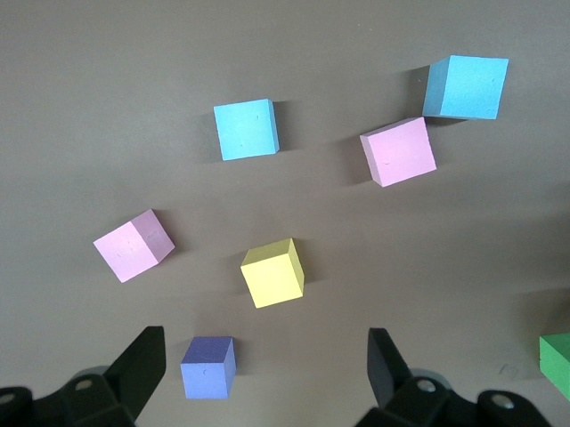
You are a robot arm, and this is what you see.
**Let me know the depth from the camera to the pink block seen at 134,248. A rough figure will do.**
That's 43 centimetres.

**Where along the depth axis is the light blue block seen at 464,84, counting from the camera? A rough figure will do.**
Estimated at 35 centimetres.

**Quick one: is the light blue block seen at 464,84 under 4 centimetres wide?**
No.

